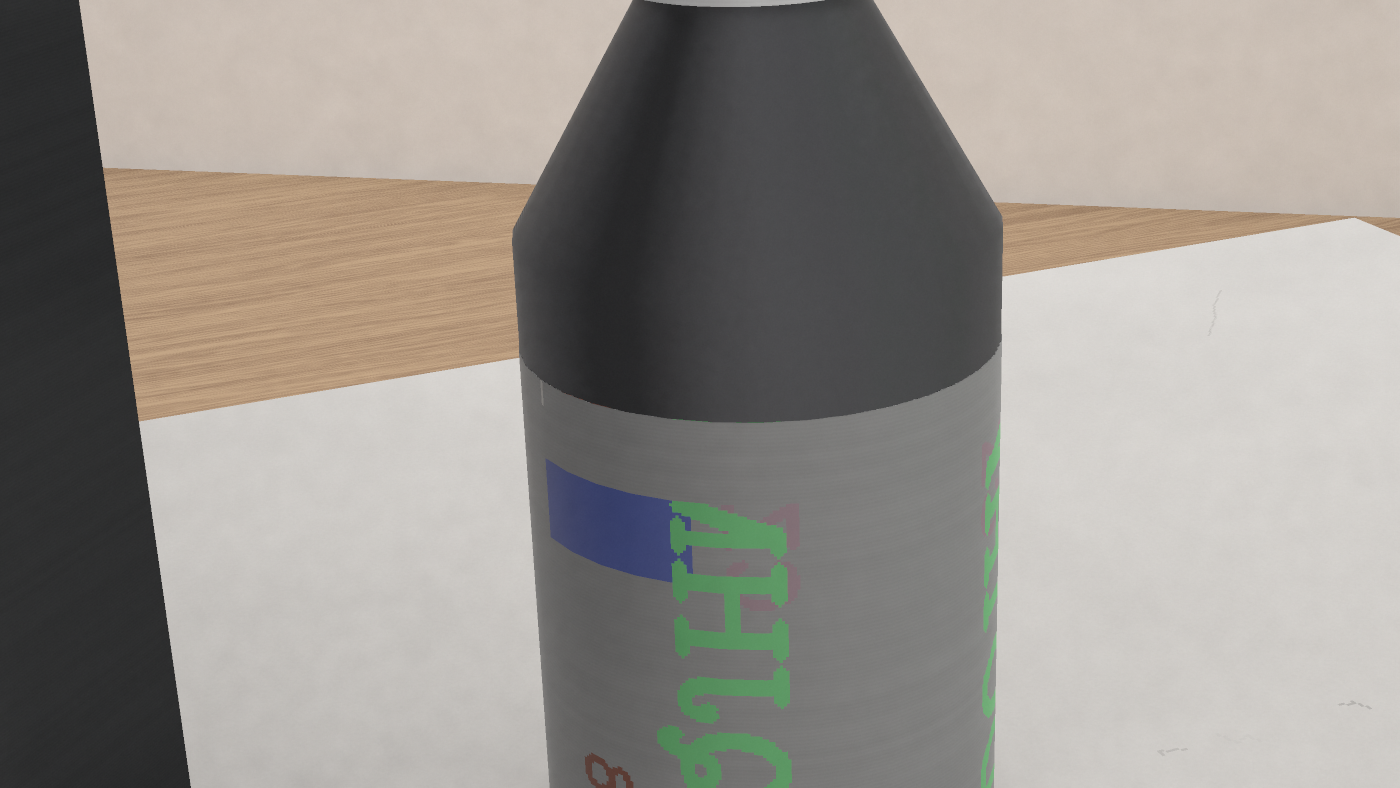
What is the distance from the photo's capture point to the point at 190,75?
3.12 m

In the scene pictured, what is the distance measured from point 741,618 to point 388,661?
127 millimetres

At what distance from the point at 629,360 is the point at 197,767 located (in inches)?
5.06

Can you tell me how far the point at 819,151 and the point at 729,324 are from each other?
21mm

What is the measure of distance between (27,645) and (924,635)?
0.10m

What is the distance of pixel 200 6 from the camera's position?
3.07m

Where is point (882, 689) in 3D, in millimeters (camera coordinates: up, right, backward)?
(-34, 21, -243)

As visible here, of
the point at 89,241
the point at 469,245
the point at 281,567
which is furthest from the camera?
the point at 469,245

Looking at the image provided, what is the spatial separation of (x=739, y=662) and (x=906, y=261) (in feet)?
0.16

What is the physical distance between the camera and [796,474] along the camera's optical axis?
0.23m

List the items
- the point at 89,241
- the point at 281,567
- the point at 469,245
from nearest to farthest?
the point at 89,241, the point at 281,567, the point at 469,245

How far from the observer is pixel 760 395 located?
22.6 cm

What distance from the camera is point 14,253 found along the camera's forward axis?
20.7 centimetres

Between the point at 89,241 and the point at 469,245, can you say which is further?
the point at 469,245

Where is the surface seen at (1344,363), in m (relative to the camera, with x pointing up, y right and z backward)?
(0.007, 0.138, -0.459)

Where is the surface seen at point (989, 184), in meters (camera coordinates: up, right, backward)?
(0.282, 0.389, -2.874)

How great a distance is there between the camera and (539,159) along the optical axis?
302.6 centimetres

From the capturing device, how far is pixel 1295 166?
276.3cm

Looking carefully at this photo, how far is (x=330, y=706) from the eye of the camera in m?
0.34

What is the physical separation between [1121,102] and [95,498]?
2667 mm

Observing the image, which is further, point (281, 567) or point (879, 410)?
point (281, 567)

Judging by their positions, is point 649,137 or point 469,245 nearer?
point 649,137

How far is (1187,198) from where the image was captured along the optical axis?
2.81 m
